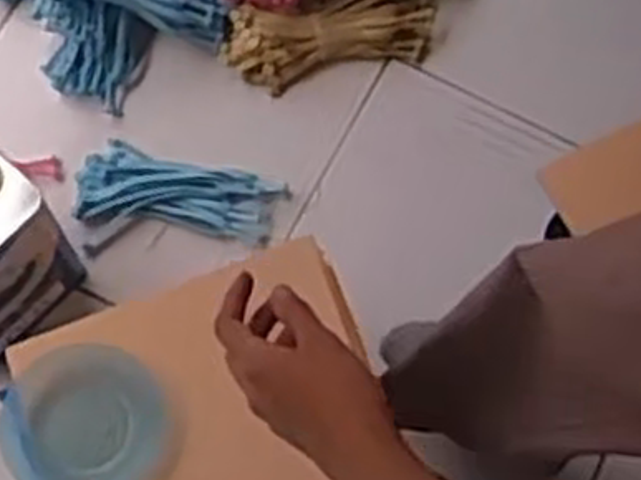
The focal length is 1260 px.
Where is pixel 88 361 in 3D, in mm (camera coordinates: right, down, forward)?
(-185, 97, 1009)

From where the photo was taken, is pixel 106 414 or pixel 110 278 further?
pixel 110 278

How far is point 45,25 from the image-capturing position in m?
1.306

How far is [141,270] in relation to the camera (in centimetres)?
128.2

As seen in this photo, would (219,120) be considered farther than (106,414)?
Yes

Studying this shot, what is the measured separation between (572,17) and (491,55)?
105mm

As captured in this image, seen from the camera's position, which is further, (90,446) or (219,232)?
(219,232)

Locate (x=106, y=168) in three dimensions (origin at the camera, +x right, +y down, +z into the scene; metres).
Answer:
(-0.219, -0.074, 1.297)

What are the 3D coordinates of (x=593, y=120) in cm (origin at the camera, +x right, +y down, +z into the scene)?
(29.3, -12.9, 133.5)

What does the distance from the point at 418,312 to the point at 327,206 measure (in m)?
0.144

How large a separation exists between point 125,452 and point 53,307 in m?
0.285

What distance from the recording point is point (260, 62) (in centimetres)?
130.9

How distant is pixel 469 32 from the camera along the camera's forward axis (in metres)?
1.347

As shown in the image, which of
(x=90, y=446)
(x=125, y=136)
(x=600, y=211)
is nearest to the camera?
(x=90, y=446)

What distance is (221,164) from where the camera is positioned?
51.27 inches

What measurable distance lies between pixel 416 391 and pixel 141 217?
1.266 feet

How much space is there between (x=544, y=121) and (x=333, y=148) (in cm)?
22.9

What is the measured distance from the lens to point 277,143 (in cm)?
131.3

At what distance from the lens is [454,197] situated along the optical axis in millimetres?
1310

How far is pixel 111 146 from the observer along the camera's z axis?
1.307m

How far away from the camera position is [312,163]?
1308 millimetres

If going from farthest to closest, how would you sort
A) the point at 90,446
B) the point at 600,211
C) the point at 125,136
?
the point at 125,136
the point at 600,211
the point at 90,446

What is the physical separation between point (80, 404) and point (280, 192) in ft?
1.240
